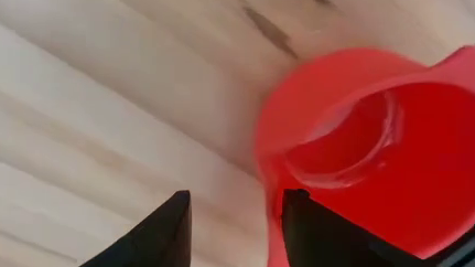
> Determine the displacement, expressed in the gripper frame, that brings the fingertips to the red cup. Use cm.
right by 6.6 centimeters; up by 0.7 centimeters; forward by 4.9 centimeters
